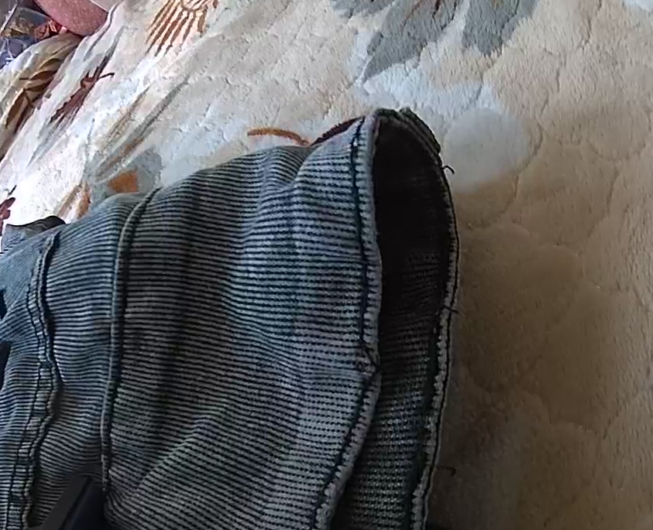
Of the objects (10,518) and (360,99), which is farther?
(360,99)

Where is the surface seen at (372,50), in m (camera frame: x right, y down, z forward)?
(0.022, -0.087, 0.178)

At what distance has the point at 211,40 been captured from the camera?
0.263 meters

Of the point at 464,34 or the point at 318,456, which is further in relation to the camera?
the point at 464,34

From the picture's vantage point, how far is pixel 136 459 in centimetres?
9.9

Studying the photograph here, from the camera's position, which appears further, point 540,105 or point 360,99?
point 360,99

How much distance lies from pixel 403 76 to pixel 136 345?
12.8cm

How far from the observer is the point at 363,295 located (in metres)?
0.087

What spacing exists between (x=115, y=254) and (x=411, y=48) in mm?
130

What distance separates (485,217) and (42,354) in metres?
0.133

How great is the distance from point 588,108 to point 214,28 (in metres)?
0.233

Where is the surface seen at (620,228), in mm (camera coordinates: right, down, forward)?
(71, -12, 98)

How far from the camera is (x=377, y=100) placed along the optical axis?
0.165 metres

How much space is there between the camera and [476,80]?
0.468 feet

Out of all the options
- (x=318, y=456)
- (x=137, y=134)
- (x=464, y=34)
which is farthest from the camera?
(x=137, y=134)

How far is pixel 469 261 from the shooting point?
11.8 cm

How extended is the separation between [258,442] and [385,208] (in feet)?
0.179

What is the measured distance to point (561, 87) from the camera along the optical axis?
0.402 ft

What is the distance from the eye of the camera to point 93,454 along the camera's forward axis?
0.336ft

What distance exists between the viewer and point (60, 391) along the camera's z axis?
0.114 meters

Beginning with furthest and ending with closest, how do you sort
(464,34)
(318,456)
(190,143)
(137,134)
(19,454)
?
(137,134)
(190,143)
(464,34)
(19,454)
(318,456)

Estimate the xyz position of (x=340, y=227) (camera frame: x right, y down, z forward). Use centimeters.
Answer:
(0.3, -0.7, 8.8)

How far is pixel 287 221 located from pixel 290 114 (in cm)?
10.9
